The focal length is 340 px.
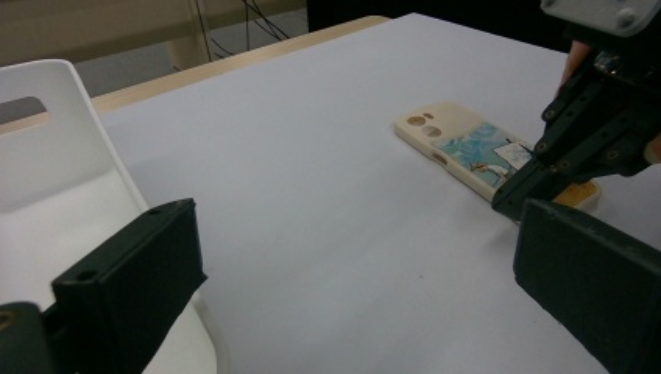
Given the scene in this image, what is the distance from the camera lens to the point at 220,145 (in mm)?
325

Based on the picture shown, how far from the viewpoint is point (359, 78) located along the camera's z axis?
431 mm

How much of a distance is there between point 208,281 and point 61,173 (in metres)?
0.166

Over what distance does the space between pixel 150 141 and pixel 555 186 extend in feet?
1.121

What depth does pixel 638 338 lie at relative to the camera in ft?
0.195

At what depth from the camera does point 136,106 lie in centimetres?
38.1

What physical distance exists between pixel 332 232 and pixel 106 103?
362 mm

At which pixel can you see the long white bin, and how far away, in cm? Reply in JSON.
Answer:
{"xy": [55, 156], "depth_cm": 26.3}

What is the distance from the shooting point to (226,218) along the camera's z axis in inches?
10.06

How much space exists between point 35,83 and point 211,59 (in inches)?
62.60

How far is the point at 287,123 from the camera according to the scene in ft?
1.160

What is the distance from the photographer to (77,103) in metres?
0.252

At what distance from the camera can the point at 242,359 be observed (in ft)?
0.592

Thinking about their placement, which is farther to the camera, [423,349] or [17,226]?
[17,226]

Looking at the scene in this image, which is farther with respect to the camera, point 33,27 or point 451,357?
point 33,27

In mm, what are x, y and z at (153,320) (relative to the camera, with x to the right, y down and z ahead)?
(-38, 29, 72)

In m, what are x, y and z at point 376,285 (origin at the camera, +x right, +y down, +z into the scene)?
(0.030, 0.063, 0.214)

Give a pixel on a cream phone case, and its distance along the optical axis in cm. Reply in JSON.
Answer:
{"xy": [470, 144], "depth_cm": 30.7}

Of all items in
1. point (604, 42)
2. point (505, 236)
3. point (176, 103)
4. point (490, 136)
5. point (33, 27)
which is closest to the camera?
point (604, 42)
